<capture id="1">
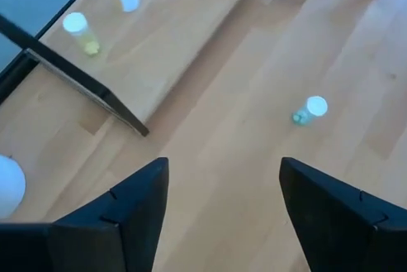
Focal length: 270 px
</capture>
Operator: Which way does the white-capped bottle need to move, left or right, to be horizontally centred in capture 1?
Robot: right
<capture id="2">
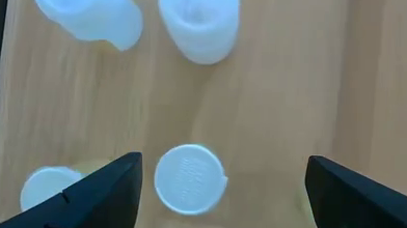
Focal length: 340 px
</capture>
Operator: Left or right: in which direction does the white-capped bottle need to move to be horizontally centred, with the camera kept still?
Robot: right
